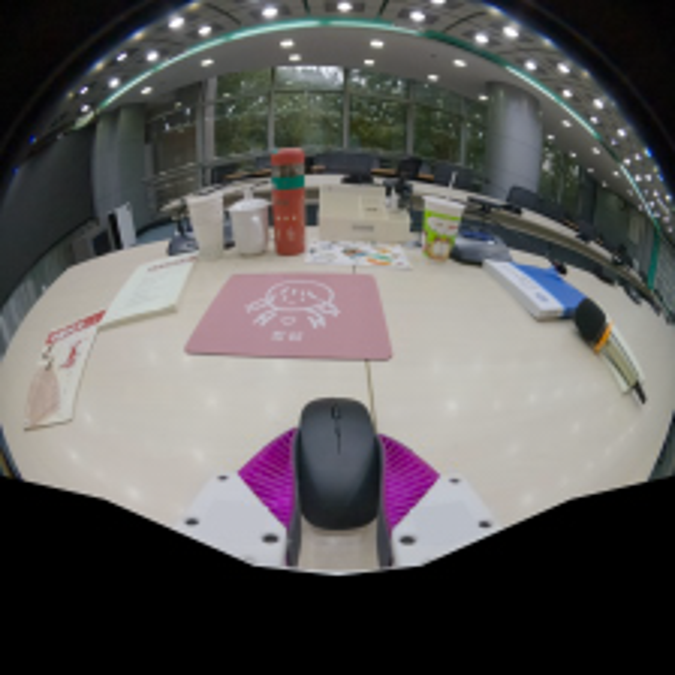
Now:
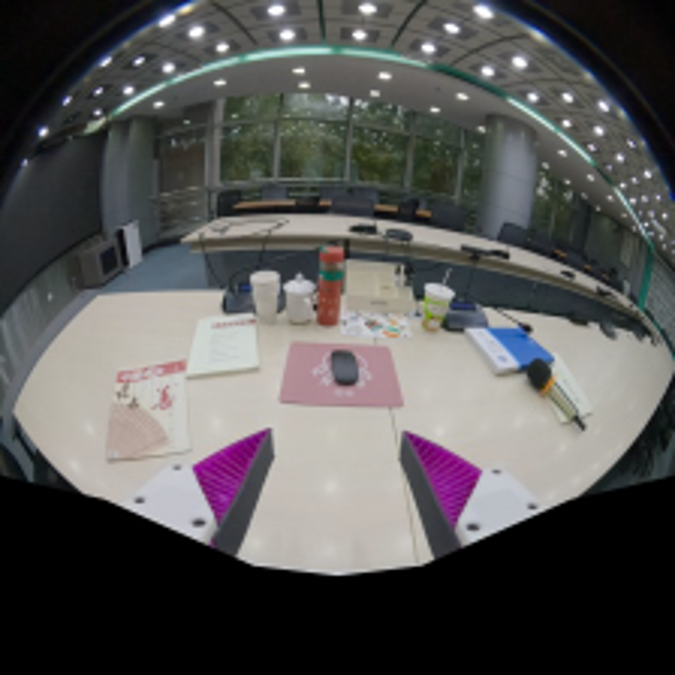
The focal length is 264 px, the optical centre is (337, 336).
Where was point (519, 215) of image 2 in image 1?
[527, 180]
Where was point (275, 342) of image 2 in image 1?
[212, 277]
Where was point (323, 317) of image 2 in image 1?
[282, 244]
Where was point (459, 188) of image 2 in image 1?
[463, 156]
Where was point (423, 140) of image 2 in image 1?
[423, 109]
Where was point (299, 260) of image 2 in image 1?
hidden
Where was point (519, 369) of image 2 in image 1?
[564, 314]
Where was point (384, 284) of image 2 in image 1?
[370, 206]
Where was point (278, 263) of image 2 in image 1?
hidden
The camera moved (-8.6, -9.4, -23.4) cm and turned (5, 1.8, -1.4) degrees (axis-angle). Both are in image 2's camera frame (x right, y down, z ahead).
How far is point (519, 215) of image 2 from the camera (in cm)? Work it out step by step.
Same point in image 1: (527, 180)
Lens distortion: too large to triangulate
Depth ≈ 306.5 cm
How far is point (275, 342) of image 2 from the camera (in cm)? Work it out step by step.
Same point in image 1: (212, 277)
Lens distortion: too large to triangulate
Depth ≈ 68.9 cm
